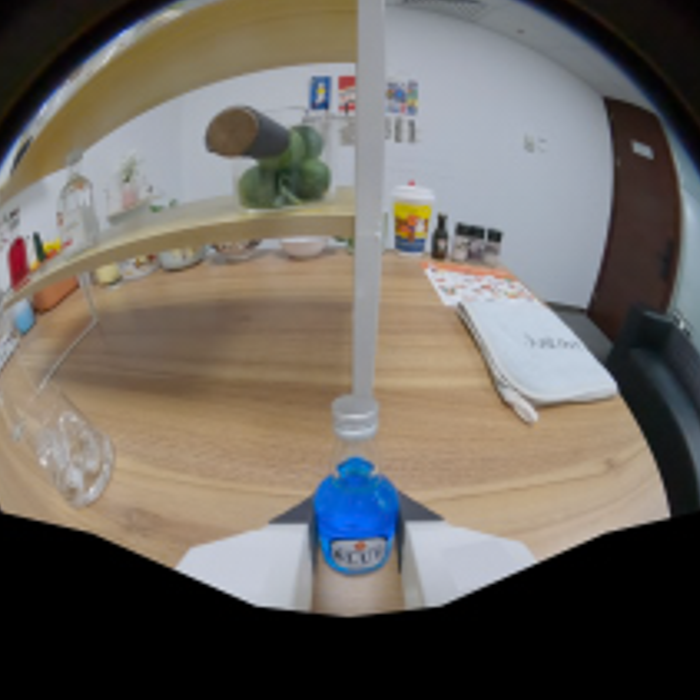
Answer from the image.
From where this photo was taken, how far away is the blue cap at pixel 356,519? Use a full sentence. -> Measured from the camera, the blue cap at pixel 356,519 is 9.4 cm away.
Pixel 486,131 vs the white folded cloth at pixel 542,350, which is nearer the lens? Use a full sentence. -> Of pixel 486,131 and the white folded cloth at pixel 542,350, the one in front from the camera's view is the white folded cloth at pixel 542,350.
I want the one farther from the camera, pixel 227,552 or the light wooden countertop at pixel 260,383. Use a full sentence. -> For pixel 227,552 versus the light wooden countertop at pixel 260,383, the deeper object is the light wooden countertop at pixel 260,383.
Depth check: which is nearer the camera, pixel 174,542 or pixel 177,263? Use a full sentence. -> Between pixel 174,542 and pixel 177,263, the lens is nearest to pixel 174,542.
